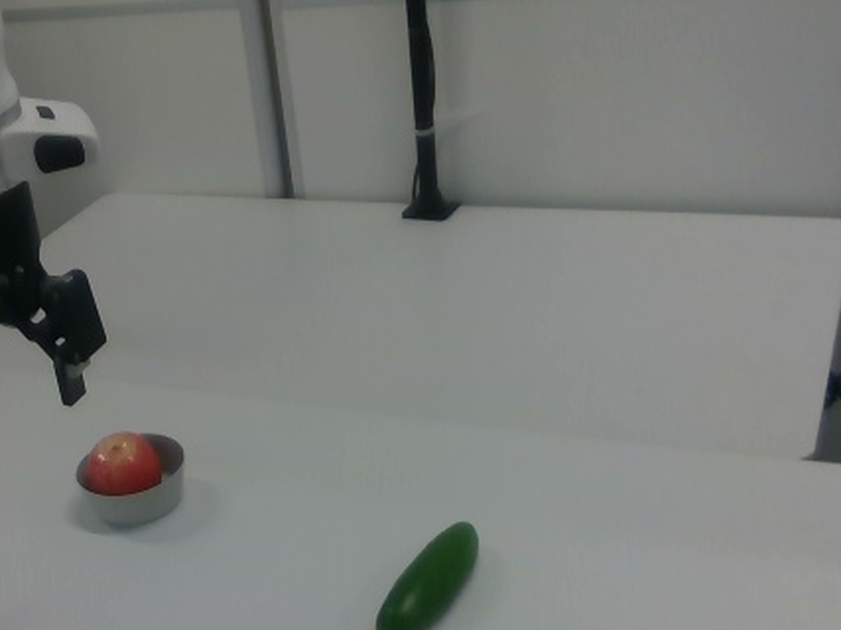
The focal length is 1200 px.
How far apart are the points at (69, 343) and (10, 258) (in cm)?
7.0
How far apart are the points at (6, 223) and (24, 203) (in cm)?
2.1
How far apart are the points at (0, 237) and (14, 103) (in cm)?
8.6
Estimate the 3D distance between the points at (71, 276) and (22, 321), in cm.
4.9
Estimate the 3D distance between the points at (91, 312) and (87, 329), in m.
0.016
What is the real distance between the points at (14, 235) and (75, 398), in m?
0.131
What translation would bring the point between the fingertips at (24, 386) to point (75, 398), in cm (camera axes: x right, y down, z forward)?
4.3, 1.0, -3.0
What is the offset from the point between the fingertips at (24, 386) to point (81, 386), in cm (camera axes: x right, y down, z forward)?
4.7, 0.2, -2.9
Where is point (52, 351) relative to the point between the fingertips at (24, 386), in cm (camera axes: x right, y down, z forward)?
3.1, -2.1, -5.7
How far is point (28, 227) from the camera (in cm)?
80.2
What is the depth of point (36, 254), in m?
0.815
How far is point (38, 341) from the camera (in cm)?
83.6
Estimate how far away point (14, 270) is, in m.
0.813
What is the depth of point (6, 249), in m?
0.792
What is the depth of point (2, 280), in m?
0.820
